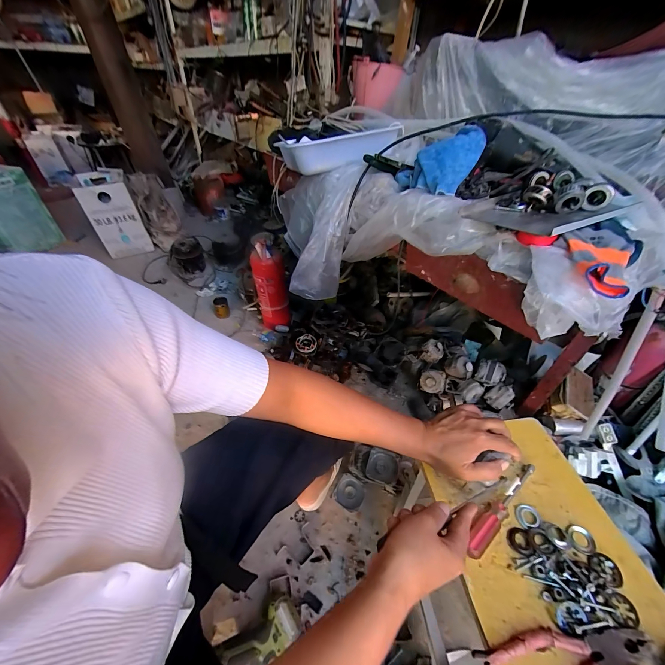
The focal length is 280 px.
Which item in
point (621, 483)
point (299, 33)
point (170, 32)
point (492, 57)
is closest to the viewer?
point (492, 57)

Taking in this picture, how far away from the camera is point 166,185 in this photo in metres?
2.097

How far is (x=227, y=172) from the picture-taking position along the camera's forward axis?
212.2 cm

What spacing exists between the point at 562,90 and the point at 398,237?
493 millimetres

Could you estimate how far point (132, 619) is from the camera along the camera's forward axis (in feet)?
0.694

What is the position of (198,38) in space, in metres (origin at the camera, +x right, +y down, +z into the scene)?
(-0.778, -1.706, 1.641)

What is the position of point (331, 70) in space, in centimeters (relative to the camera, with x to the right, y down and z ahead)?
(-0.5, -95.5, 103.1)

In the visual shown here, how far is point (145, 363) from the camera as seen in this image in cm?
21.8

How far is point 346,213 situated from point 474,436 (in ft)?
1.920

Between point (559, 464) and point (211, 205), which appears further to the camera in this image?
point (211, 205)

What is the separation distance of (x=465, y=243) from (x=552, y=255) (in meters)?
0.133

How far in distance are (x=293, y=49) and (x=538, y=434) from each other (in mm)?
1386

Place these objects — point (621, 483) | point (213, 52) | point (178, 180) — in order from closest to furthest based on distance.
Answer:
point (621, 483)
point (213, 52)
point (178, 180)

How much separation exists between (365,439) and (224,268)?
1.504 m

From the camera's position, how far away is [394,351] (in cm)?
112.0

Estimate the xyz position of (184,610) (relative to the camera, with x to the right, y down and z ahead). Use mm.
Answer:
(-168, 314, 320)

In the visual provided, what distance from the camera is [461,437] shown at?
0.393 meters

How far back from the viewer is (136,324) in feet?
0.690

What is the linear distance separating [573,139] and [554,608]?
82.4 cm

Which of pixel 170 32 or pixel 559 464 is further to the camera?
pixel 170 32

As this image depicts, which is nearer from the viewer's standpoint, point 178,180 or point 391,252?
point 391,252

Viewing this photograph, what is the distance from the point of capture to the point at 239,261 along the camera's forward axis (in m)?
1.583

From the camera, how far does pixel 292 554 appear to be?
718 mm
